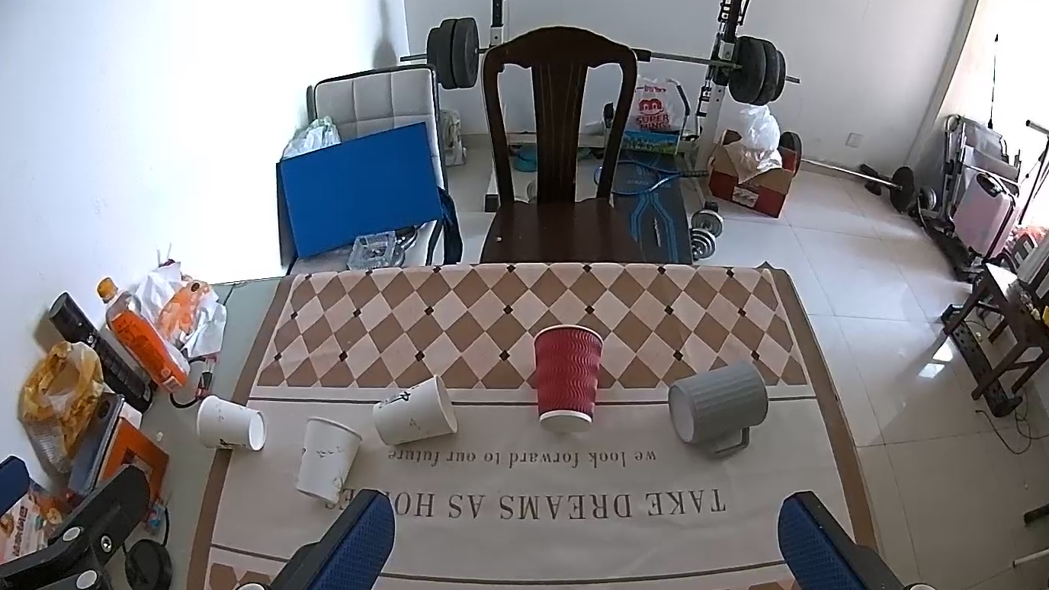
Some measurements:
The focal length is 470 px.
Question: To centre the grey mug in a zoomed-in view, which direction should the image itself be dragged, right or left?
Answer: left

Question: Once the photo is flipped left to right, which side of the frame holds the grey mug, right or left?
Answer: left

